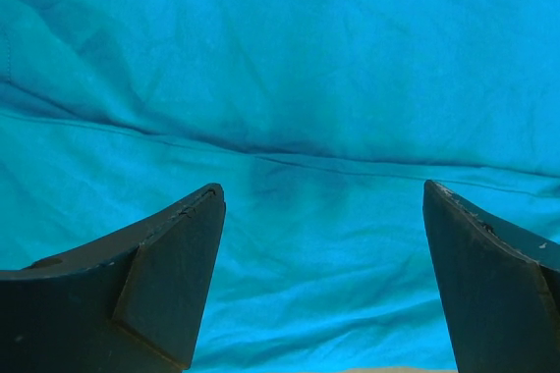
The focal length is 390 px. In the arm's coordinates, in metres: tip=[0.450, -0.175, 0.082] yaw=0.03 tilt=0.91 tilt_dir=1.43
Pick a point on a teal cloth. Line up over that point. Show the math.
Teal cloth: pixel (317, 61)
Where the gripper would land: (302, 181)
Offset right in the picture ≈ 0.009 m
Offset up in the picture ≈ 0.064 m
Picture right, in the arm's axes = (cos(yaw), sin(yaw)) = (cos(0.03), sin(0.03)) = (1.000, 0.030)
Picture up, in the arm's axes = (-sin(yaw), cos(yaw)) = (-0.030, 1.000)
Move = offset right × picture right + offset up × picture up = 0.009 × (1.000, 0.030) + 0.064 × (-0.030, 1.000) = (0.007, 0.064) m
Goal = tip + move = (0.450, -0.175) + (0.007, 0.064) = (0.457, -0.111) m
Length of the move = √(0.007² + 0.064²) = 0.064 m
Lined up already (within 0.02 m)? 0.064 ≥ 0.02, so no
